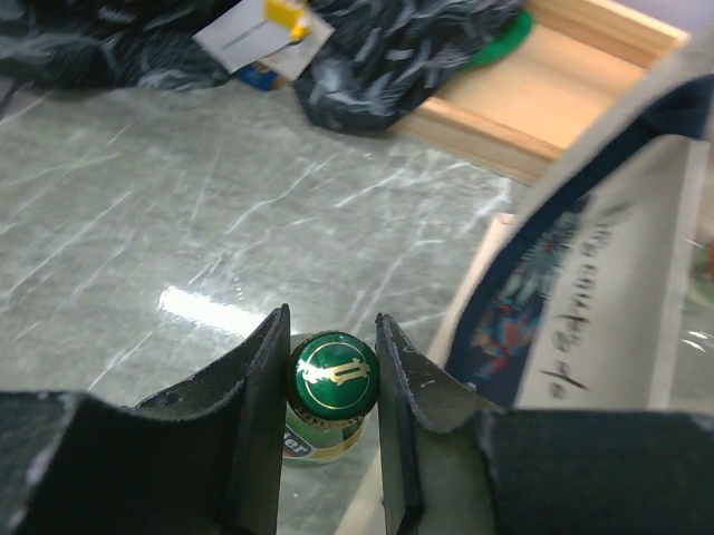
Give me the depth of pixel [162, 334]. (Unit: centimeters)
36.0 centimeters
Give me the depth of pixel [144, 107]. (Unit: centimeters)
41.6 centimeters
Give me the depth of pixel [495, 68]. (Unit: centimeters)
49.3 centimeters
Give me the depth of pixel [696, 354]. (Unit: centimeters)
23.8 centimeters
Give me the depth of pixel [619, 143]. (Unit: centimeters)
20.4 centimeters
Give me the depth of pixel [295, 473]. (Unit: centimeters)
9.0 centimeters
